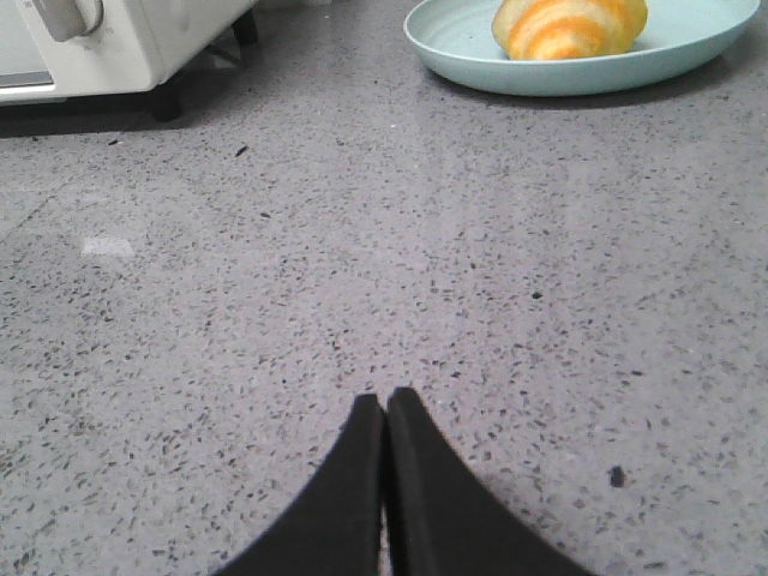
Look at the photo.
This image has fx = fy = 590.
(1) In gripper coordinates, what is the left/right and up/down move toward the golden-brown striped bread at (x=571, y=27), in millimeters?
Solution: right 96 millimeters, up 84 millimeters
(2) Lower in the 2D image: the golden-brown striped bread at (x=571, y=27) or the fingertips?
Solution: the fingertips
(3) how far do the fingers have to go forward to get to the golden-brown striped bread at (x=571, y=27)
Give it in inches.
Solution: 9.0 inches
